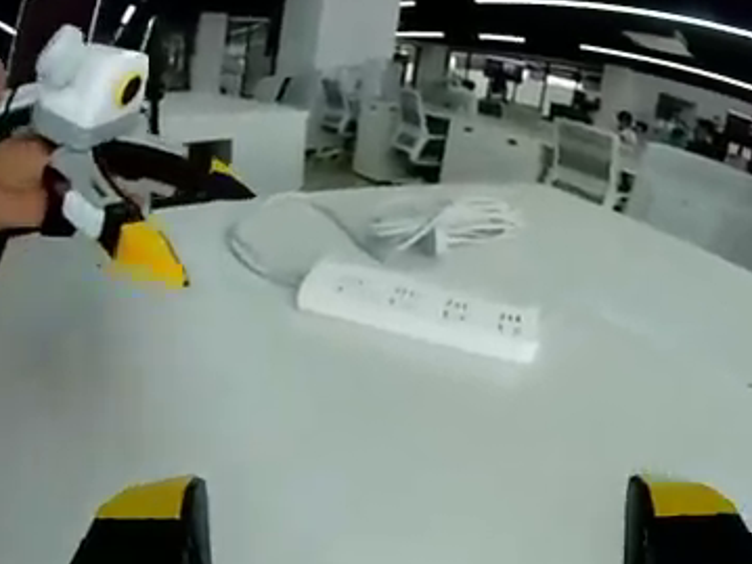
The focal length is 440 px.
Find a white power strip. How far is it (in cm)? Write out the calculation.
Position in the image: (367, 296)
Opposite edges: (303, 279), (537, 339)
Apparent size = √((537 − 303)² + (339 − 279)²) = 242 px
True size ≈ 20.1 cm
Depth = focal length × true size / apparent size = 440 × 20.1 / 242 = 36.5 cm
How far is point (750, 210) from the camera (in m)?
0.897
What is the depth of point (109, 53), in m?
0.213
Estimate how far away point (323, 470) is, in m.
0.228
